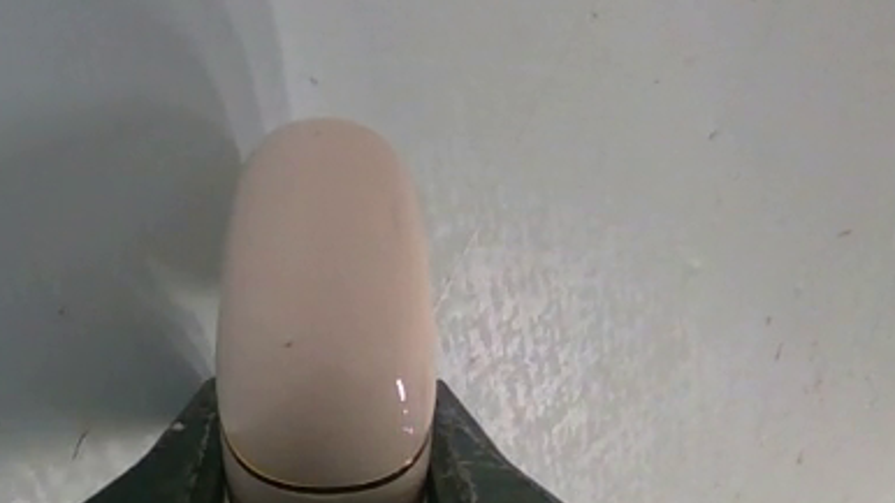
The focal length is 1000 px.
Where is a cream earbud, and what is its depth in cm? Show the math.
Location: (325, 344)
Edge pixels: (216, 358), (434, 358)
Apparent size = 434 - 216 = 218 px
Real size ~ 2.3 cm
Depth = focal length * real size / apparent size = 1000 * 2.3 / 218 = 10.6 cm
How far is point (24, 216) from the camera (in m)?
0.12
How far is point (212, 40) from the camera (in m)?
0.13
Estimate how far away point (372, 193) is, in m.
0.11
